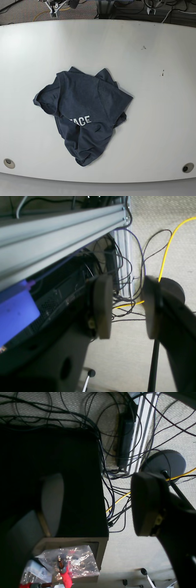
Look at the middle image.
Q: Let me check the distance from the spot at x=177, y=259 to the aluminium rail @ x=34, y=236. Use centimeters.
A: 56.5 cm
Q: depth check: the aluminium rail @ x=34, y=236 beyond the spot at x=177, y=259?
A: no
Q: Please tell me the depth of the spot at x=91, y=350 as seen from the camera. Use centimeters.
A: 125.1 cm
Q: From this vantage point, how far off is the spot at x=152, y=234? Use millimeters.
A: 581 mm
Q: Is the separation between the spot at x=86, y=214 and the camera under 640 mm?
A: yes
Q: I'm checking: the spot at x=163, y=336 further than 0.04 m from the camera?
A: yes
